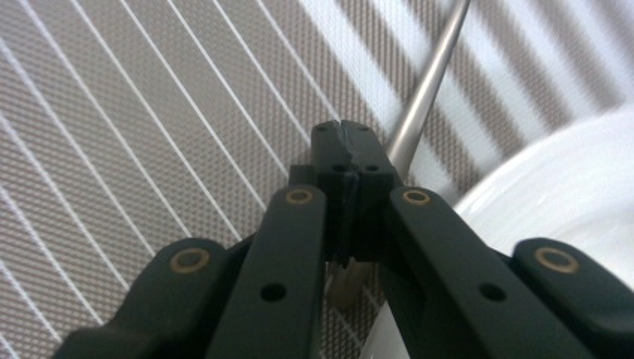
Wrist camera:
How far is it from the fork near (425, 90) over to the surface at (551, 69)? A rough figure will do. About 5 centimeters.
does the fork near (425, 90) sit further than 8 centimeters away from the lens Yes.
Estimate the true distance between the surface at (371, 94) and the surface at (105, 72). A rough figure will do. About 8 centimeters.
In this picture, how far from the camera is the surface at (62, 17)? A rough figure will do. About 10 centimeters.
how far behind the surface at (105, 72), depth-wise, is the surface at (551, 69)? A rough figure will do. About 2 centimeters.
